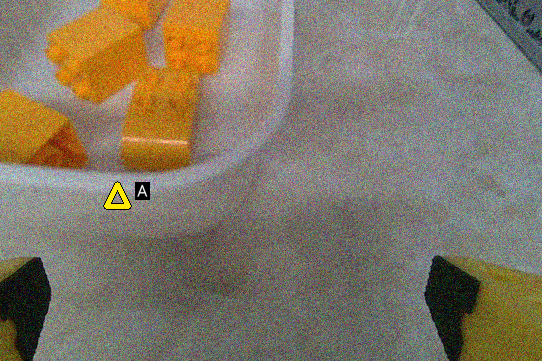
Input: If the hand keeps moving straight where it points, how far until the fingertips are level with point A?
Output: Approx. 0.030 m.
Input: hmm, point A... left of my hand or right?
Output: Easy: left.
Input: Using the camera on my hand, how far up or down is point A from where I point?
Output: About 0.003 m up.
